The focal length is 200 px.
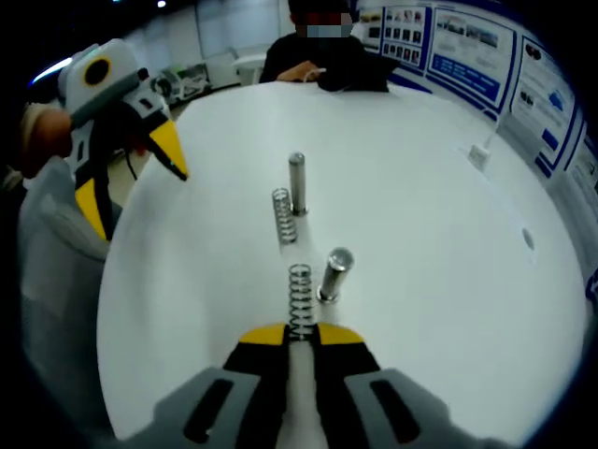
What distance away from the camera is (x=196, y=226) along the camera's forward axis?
0.560ft

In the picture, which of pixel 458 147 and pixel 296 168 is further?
pixel 458 147

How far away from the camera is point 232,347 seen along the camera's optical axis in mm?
112

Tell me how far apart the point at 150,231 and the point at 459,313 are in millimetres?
311

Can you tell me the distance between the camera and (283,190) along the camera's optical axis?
192 millimetres

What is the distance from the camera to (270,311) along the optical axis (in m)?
0.128

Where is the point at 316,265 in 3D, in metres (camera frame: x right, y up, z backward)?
(0.011, -0.026, -0.148)

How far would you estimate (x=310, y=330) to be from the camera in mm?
119

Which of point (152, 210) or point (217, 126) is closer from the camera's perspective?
point (152, 210)

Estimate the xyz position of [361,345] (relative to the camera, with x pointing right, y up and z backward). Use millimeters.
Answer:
(26, -51, -74)

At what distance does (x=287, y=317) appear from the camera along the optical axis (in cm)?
12.5

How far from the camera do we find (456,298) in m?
0.123

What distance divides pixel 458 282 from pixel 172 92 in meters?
3.166

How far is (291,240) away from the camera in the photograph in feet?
0.520

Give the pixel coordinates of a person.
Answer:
[327,48]

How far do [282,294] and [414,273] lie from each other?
0.107 m

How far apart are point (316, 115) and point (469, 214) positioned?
0.958 ft
